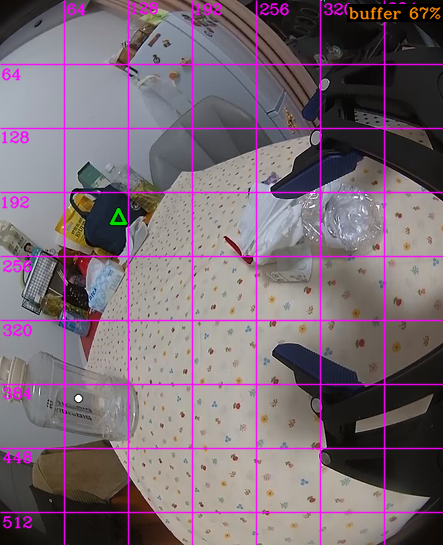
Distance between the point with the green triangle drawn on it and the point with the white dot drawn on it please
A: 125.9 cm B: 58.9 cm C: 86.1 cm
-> B
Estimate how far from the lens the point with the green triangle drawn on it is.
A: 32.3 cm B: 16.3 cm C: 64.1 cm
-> C
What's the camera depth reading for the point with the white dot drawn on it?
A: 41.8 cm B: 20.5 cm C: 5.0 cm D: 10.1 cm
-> B
